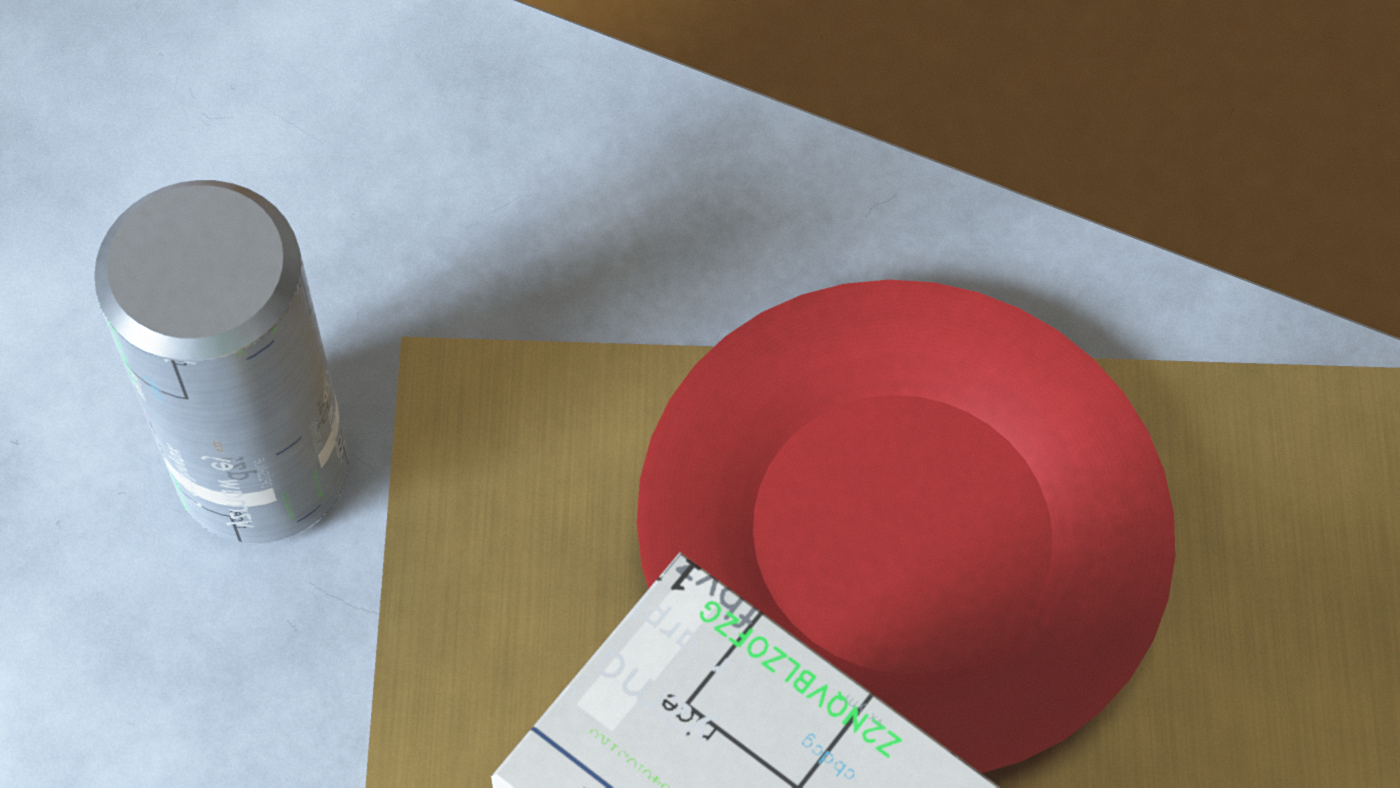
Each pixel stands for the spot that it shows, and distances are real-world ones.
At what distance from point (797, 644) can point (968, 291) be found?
0.794 feet

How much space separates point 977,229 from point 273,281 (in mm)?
262

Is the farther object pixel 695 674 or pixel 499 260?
pixel 499 260

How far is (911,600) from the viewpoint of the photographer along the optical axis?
72.7 centimetres

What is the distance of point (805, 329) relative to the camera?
756 mm

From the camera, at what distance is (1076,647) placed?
71.5 cm

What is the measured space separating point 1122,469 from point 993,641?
0.068m

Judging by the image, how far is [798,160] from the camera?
0.797 m

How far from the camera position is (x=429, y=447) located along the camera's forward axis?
0.748 metres

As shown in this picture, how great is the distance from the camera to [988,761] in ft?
2.283

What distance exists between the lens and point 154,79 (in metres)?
0.803

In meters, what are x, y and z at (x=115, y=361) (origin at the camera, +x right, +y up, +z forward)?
(-0.183, 0.010, 0.758)

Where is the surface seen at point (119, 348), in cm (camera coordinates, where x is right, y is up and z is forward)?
(-15.2, 1.2, 63.3)

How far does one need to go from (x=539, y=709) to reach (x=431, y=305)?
139mm

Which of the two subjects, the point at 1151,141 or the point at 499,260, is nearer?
the point at 499,260

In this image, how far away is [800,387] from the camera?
0.751 meters

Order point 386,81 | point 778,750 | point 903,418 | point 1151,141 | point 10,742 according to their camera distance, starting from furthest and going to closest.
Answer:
1. point 1151,141
2. point 386,81
3. point 903,418
4. point 10,742
5. point 778,750
